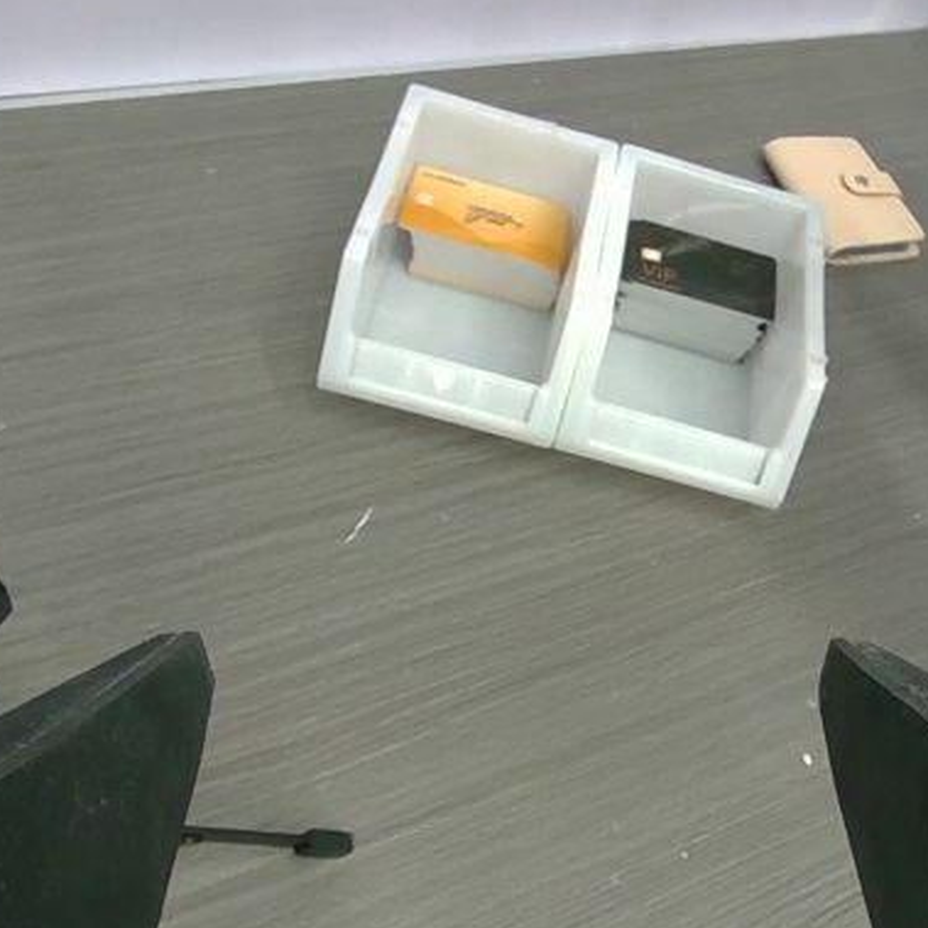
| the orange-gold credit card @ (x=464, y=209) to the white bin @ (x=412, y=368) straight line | 0.129 meters |
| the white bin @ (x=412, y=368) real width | 0.128 meters |
